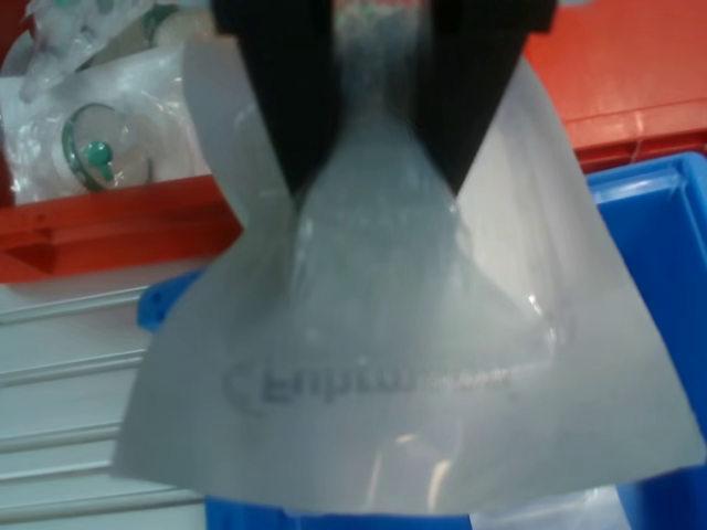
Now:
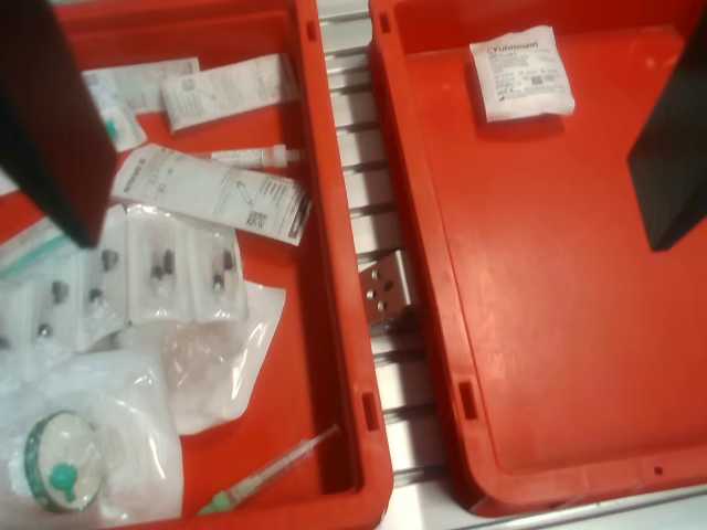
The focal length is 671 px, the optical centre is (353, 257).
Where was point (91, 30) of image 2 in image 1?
out of view
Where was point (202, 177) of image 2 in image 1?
out of view
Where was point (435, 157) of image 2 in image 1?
out of view
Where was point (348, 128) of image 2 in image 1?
out of view
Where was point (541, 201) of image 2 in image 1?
out of view
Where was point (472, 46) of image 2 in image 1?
out of view
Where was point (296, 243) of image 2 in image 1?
out of view
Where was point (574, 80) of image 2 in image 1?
out of view
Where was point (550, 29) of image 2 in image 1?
out of view
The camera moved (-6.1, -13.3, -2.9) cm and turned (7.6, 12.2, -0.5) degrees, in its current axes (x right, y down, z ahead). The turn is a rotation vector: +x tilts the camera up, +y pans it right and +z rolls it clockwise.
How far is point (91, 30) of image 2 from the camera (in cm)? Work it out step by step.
Same point in image 1: out of view, so can't triangulate
Estimated depth ≈ 52.1 cm
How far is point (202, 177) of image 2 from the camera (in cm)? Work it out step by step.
Same point in image 1: out of view, so can't triangulate
Estimated depth ≈ 50.7 cm
